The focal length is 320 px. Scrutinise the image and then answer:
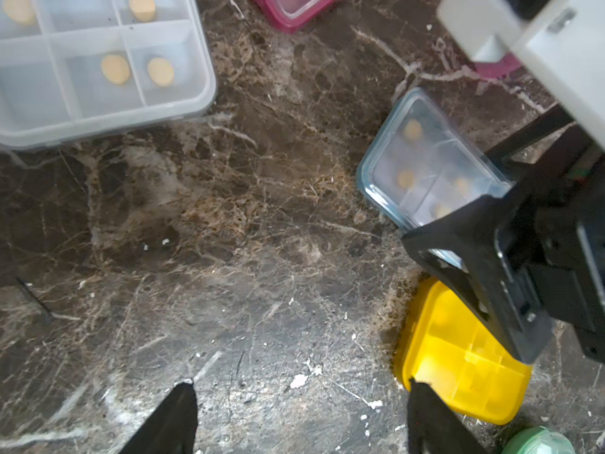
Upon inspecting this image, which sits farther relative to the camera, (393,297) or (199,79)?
(393,297)

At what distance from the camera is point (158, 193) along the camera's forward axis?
0.159 metres

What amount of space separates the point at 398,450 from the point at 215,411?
12.6cm

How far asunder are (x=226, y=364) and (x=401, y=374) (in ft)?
0.346

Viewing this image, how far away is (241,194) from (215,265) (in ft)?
0.124

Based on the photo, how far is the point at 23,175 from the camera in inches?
5.51

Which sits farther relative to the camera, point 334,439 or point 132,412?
point 334,439

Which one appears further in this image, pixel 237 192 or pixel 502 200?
pixel 237 192

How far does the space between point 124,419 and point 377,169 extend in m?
0.177

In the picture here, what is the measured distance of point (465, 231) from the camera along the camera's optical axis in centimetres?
12.4

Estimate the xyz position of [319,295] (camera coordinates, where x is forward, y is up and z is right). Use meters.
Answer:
(0.191, -0.037, 0.010)

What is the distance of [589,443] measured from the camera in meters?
0.285

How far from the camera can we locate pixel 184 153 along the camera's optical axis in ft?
0.531

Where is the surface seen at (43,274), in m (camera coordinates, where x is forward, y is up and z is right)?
(0.144, -0.020, -0.116)

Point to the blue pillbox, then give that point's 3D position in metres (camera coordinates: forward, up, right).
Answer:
(422, 166), at (0.198, 0.035, 0.074)

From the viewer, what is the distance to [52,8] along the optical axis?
0.130 meters

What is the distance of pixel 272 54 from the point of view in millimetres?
174

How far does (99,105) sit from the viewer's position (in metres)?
0.138
